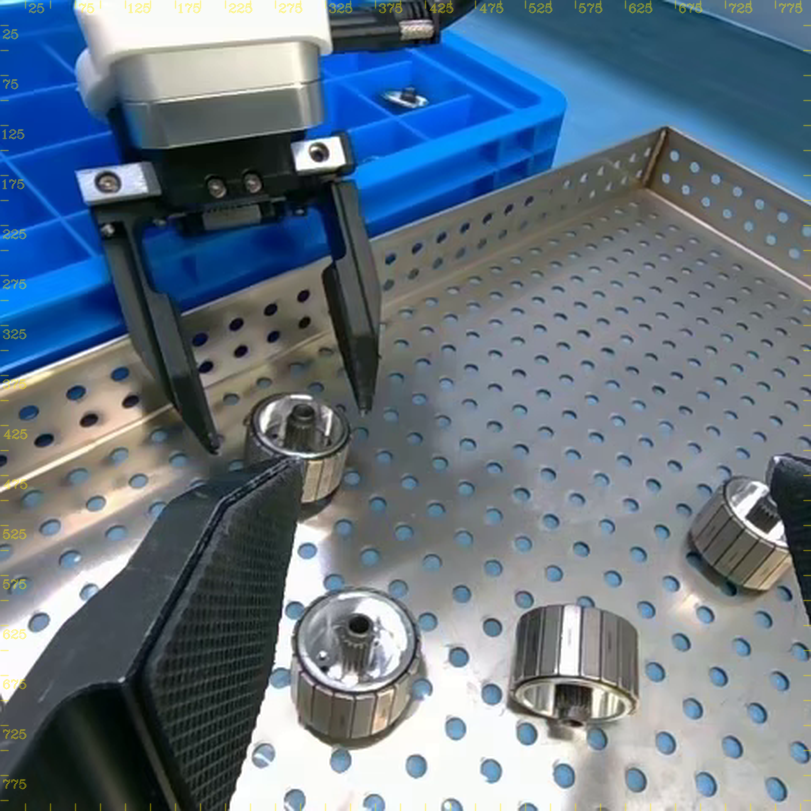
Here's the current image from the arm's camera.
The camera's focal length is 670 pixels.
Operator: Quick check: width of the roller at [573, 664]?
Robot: I'd put it at 0.034 m.
